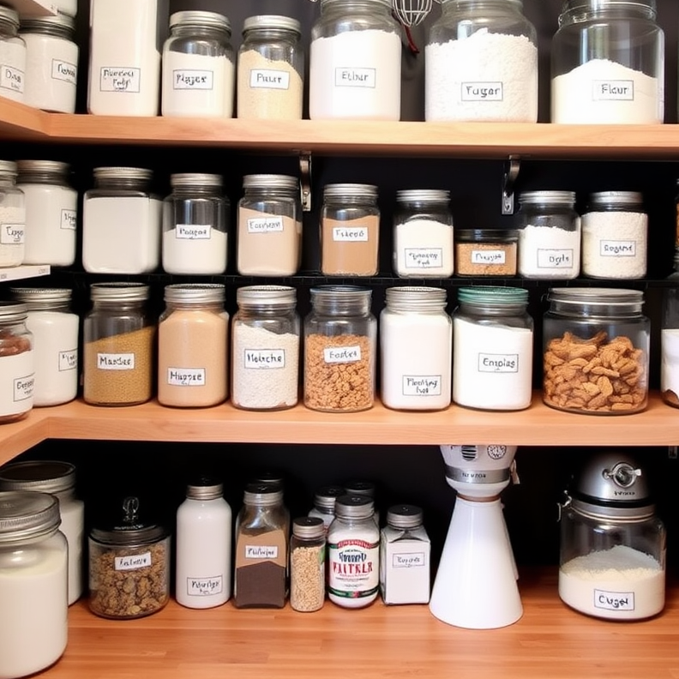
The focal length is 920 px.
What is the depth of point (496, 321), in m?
1.264
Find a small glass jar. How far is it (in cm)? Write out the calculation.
Location: (18, 585)
Opposite edges: (15, 676), (21, 493)
Apparent size = sqrt((21 - 15)^2 + (676 - 493)^2) = 183 px
Actual size: about 22.2 cm
Distance from the camera = focal length * actual size / apparent size = 920 * 22.2 / 183 = 111.6 cm
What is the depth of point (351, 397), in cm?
123.6
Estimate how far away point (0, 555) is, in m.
1.107
